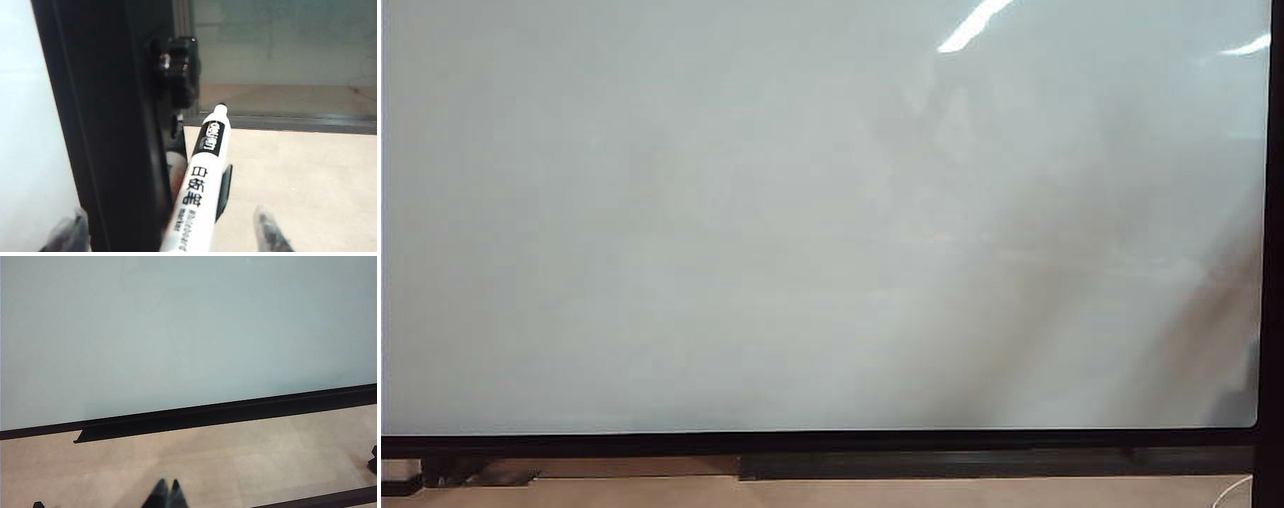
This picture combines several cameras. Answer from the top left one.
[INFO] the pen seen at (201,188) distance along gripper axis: 0.022 meters
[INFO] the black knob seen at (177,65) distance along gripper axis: 0.028 meters
